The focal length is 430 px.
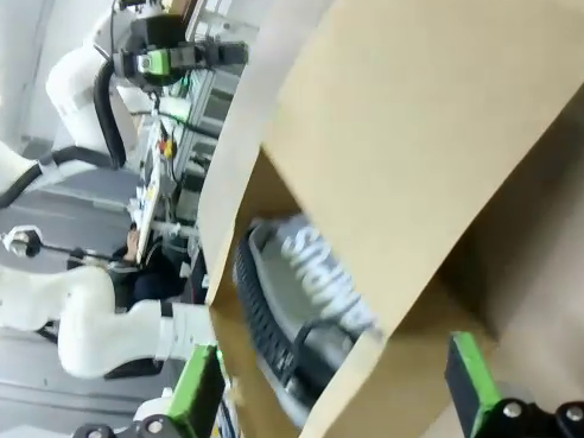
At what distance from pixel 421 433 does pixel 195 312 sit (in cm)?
65.5

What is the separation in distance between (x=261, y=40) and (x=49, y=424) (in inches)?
131.66

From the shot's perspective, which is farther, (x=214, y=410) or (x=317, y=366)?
(x=317, y=366)

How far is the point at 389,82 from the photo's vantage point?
24.2 centimetres

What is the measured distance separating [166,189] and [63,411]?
6.996ft

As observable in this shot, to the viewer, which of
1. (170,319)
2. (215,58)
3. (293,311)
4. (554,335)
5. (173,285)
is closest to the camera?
(554,335)

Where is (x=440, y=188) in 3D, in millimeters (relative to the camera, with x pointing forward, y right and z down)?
(183, 66, -14)

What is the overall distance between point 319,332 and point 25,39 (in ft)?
17.56

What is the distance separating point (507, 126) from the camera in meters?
0.17

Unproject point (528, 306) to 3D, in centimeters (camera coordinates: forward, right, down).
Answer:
(20.5, 12.8, 4.8)

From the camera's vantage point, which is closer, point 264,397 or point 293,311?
point 293,311

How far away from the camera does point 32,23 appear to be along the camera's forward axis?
4074 millimetres

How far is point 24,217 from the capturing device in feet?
13.46

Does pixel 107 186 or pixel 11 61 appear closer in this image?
pixel 11 61

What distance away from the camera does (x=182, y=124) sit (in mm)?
2022

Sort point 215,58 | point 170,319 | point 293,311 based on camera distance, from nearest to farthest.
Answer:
point 293,311
point 215,58
point 170,319

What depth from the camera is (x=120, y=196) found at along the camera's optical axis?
5114mm

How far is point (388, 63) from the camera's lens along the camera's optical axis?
0.25m

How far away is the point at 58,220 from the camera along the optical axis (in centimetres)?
436.9

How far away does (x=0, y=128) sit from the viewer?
158.34 inches

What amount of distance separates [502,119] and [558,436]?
0.13m

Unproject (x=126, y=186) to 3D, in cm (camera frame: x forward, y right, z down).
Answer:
(522.0, -211.8, -41.3)

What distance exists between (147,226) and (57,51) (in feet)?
13.52
